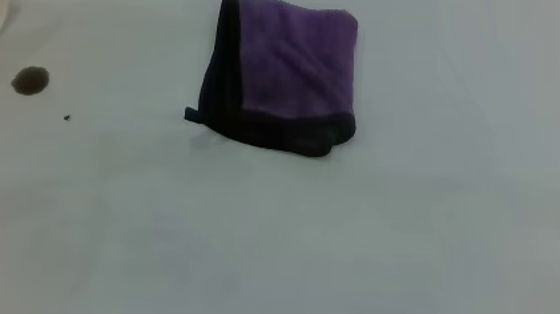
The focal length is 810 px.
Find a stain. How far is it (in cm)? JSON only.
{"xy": [31, 81], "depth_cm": 59.6}
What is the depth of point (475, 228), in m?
0.535
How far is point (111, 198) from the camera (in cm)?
54.5
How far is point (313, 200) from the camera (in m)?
0.545
